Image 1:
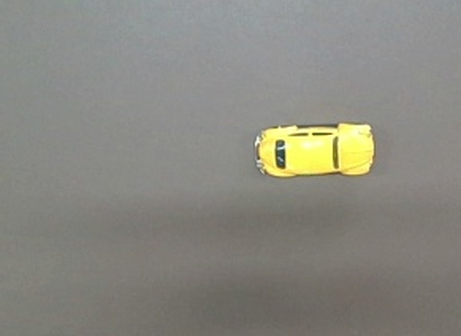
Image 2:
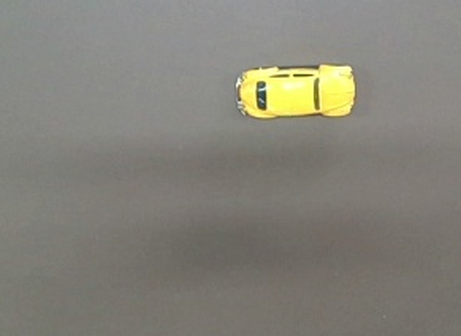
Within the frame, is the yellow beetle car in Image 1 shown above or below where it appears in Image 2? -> Below.
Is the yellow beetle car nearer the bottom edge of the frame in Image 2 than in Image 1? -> No.
